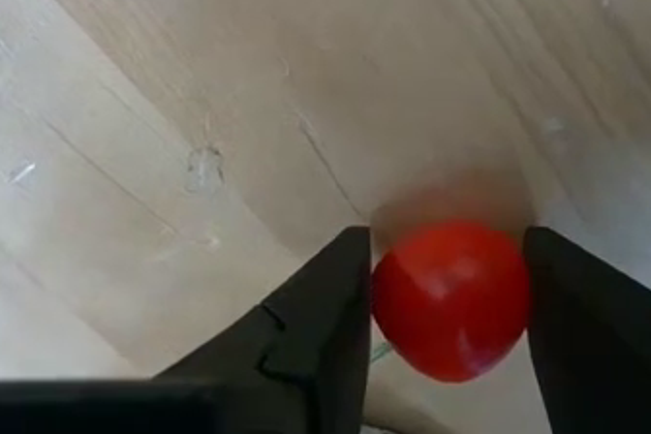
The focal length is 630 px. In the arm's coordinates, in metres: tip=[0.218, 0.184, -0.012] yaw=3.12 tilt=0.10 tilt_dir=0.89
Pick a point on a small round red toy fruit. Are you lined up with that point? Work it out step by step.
Small round red toy fruit: at (450, 299)
Spot straight below the gripper: (460, 260)
Offset right in the picture ≈ -0.002 m
Offset up in the picture ≈ 0.005 m, after correcting for the viewing angle (in raw pixels, the point is below the landing spot)
Picture right, in the arm's axes = (cos(yaw), sin(yaw)) = (cos(3.12), sin(3.12)) = (-1.000, 0.022)
Picture up, in the arm's axes = (-sin(yaw), cos(yaw)) = (-0.022, -1.000)
Move = offset right * picture right + offset up * picture up = -0.002 * (-1.000, 0.022) + 0.005 * (-0.022, -1.000) = (0.002, -0.005) m
Target = tip + move = (0.218, 0.184) + (0.002, -0.005) = (0.220, 0.179) m
Distance to move = sqrt(0.002^2 + (-0.005)^2) = 0.005 m
Lined up (within 0.02 m)? 0.005 < 0.02, so yes
